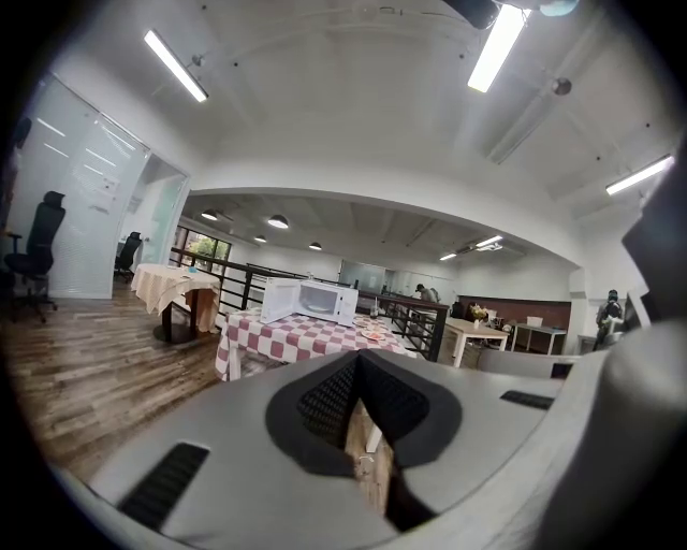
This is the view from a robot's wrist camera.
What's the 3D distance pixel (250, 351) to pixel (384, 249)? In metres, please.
5.09
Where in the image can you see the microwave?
(311, 301)
